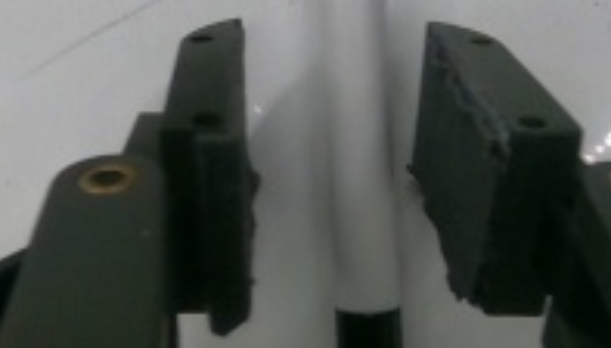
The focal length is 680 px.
Query: Can you tell how far the white marker @ (x=358, y=82) is from the camera?
A) 4.3 centimetres
B) 9.6 centimetres
C) 6.4 centimetres
D) 2.9 centimetres
Result: B)
Query: how far away is the point at (x=100, y=116) from the camera in this shot
A) 10.6 centimetres
B) 20.2 centimetres
Result: A)
Query: What's the distance to the point at (x=562, y=132) from the camera position?
A) 7.5 centimetres
B) 1.9 centimetres
C) 3.7 centimetres
D) 0.9 centimetres
Result: A)
Query: i need the depth for the point at (x=566, y=7)
A) 29.5 centimetres
B) 18.0 centimetres
C) 6.7 centimetres
D) 11.0 centimetres
Result: D)
Query: How far away does the point at (x=423, y=306) sit from the point where this was shot?
A) 17.9 centimetres
B) 10.8 centimetres
Result: B)
